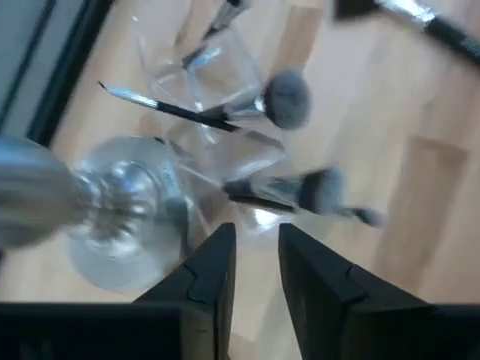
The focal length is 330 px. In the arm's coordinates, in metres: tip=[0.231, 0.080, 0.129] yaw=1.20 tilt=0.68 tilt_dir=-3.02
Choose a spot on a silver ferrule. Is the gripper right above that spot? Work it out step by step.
Silver ferrule: pixel (421, 16)
Going straight down, the gripper lands at: (312, 251)
Error right in the image ≈ 0.090 m
Error up in the image ≈ 0.165 m
Image right, in the arm's axes = (cos(yaw), sin(yaw)) = (cos(1.20), sin(1.20)) = (0.362, 0.932)
Image up, in the arm's axes = (-sin(yaw), cos(yaw)) = (-0.932, 0.362)
Move = error right × image right + error up × image up = 0.090 × (0.362, 0.932) + 0.165 × (-0.932, 0.362) = (-0.121, 0.144) m
Goal = tip + move = (0.231, 0.080) + (-0.121, 0.144) = (0.110, 0.224) m
Length of the move = √((-0.121)² + 0.144²) = 0.188 m
Lined up (within 0.02 m)? 0.188 ≥ 0.02, so no
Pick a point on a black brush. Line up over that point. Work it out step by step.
Black brush: pixel (281, 104)
Going straight down, the gripper lands at: (312, 251)
Error right in the image ≈ 0.002 m
Error up in the image ≈ 0.069 m
Image right, in the arm's axes = (cos(yaw), sin(yaw)) = (cos(1.20), sin(1.20)) = (0.362, 0.932)
Image up, in the arm's axes = (-sin(yaw), cos(yaw)) = (-0.932, 0.362)
Move = error right × image right + error up × image up = 0.002 × (0.362, 0.932) + 0.069 × (-0.932, 0.362) = (-0.064, 0.027) m
Goal = tip + move = (0.231, 0.080) + (-0.064, 0.027) = (0.167, 0.107) m
Length of the move = √((-0.064)² + 0.027²) = 0.069 m
Lined up before the move (within 0.02 m)? 0.069 ≥ 0.02, so no
